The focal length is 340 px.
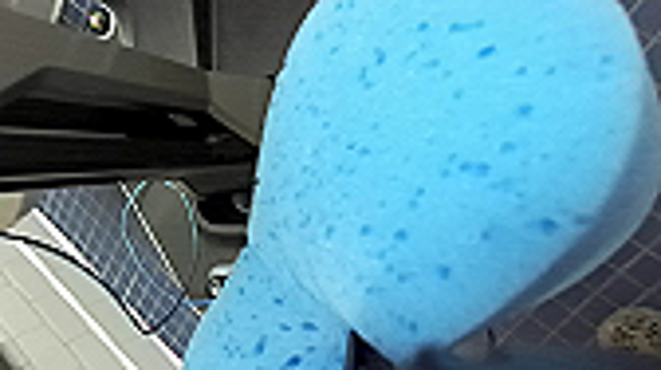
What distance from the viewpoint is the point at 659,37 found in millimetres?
448

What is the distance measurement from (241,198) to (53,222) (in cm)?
100.1

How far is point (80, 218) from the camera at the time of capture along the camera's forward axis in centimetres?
105.8

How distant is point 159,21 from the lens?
19.85 inches

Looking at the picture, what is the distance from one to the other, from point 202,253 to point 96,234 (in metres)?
0.766

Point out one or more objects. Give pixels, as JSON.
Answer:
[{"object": "bright blue sponge", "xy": [442, 179]}]

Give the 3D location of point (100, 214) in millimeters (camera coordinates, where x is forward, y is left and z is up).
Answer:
(1021, 659, -79)

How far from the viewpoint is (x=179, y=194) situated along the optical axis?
0.484 metres

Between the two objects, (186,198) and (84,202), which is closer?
(186,198)

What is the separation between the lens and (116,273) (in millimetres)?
1037

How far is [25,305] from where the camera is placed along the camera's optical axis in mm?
872

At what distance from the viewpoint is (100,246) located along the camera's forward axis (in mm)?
1043

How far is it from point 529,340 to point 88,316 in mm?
1074

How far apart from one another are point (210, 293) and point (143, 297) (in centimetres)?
66.4

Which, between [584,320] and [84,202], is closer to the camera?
[584,320]

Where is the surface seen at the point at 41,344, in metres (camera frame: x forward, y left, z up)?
(0.820, 0.673, -0.376)

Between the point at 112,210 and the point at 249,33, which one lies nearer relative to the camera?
the point at 249,33

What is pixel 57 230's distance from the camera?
1112mm
